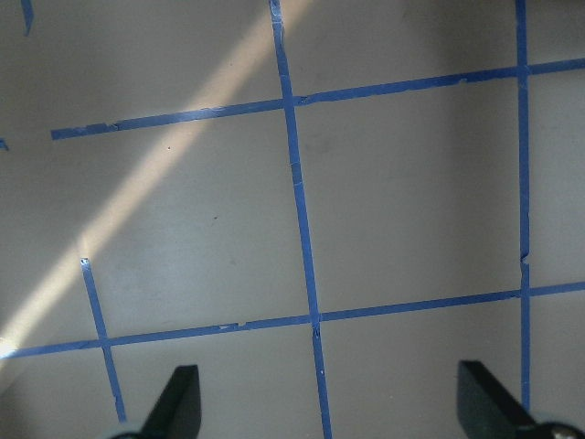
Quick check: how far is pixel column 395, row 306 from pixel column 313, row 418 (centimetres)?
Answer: Approx. 17.2 centimetres.
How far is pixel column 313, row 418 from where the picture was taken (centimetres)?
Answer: Approx. 51.6 centimetres.
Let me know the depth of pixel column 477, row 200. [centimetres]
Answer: Approx. 45.5 centimetres.
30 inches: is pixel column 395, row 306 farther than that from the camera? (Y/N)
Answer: N.
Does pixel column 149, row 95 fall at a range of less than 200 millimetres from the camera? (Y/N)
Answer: N.
